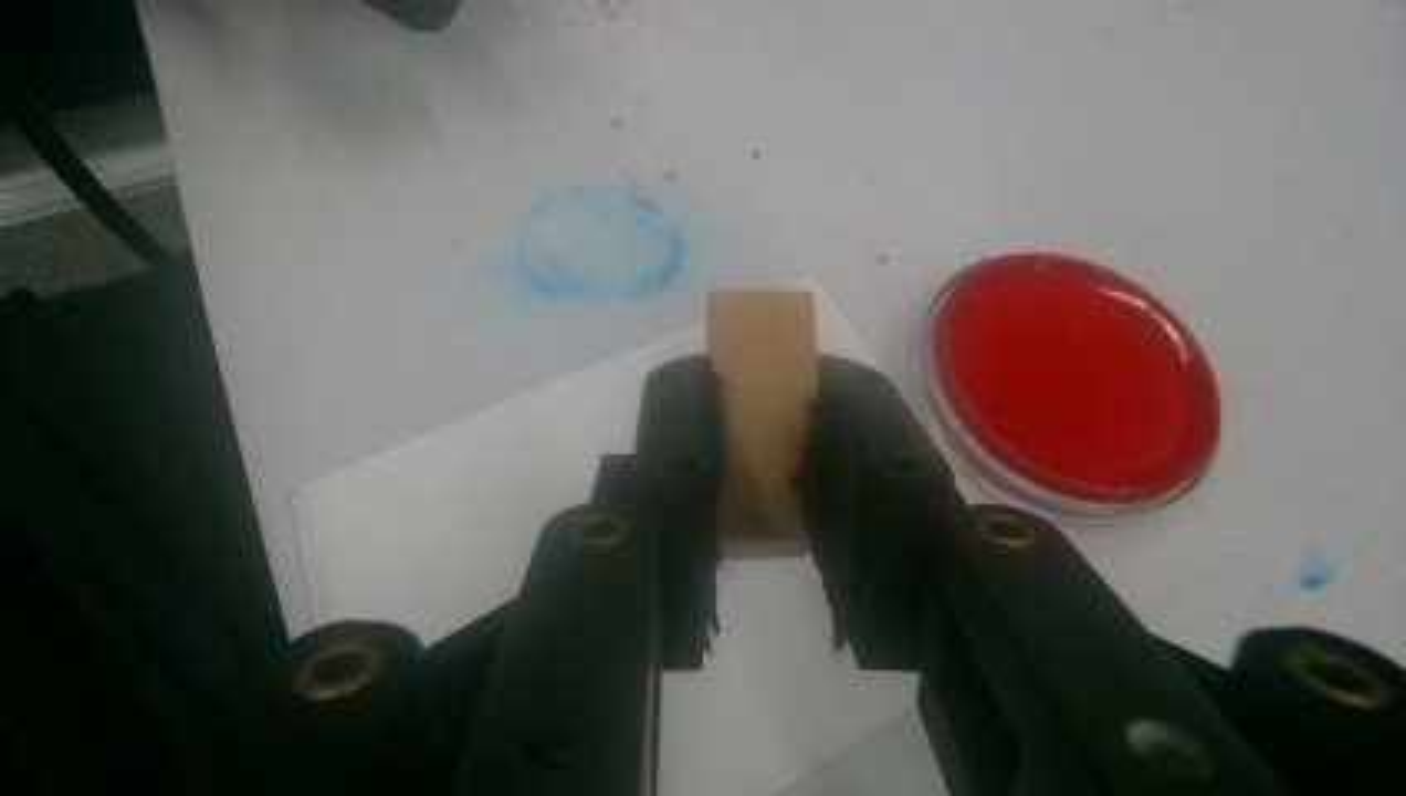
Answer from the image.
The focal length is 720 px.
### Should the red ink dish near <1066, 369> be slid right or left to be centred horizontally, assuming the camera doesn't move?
Left.

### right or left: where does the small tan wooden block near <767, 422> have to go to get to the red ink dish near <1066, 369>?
Right.

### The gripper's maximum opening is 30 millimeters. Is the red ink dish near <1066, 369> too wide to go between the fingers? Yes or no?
Yes.

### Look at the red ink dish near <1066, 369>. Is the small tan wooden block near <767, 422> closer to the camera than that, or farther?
Closer.

